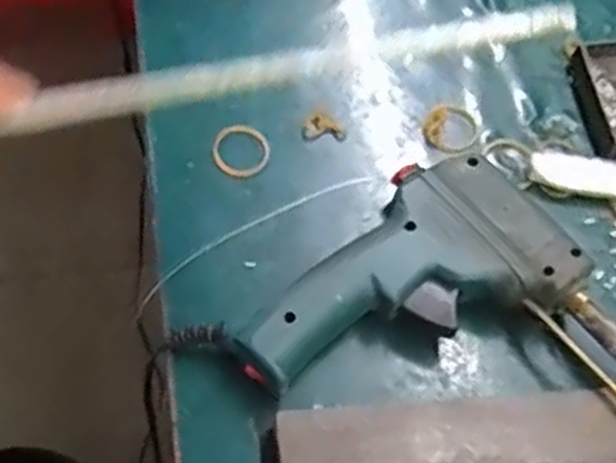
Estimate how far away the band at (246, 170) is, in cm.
43.5
